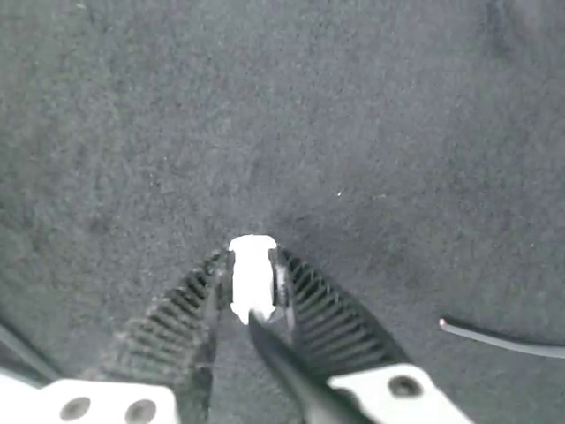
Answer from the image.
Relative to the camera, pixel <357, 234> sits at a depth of 146mm.
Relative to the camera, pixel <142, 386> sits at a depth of 76mm.
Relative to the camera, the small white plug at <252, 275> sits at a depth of 118mm.
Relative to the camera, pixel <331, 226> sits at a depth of 145mm.
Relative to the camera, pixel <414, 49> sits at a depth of 130mm.
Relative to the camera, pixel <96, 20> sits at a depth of 126mm.
